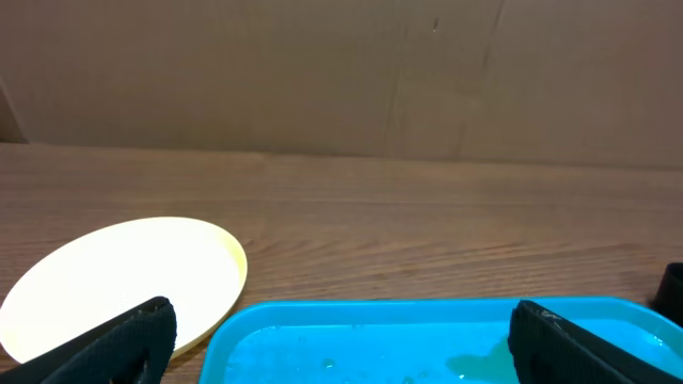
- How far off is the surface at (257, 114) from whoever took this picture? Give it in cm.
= 59.4
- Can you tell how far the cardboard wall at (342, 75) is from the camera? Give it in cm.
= 56.2
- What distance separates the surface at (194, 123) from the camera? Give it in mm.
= 602
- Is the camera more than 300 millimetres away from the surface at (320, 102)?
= Yes
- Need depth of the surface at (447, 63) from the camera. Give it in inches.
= 22.2
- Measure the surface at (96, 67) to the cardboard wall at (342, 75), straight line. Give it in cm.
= 39.6
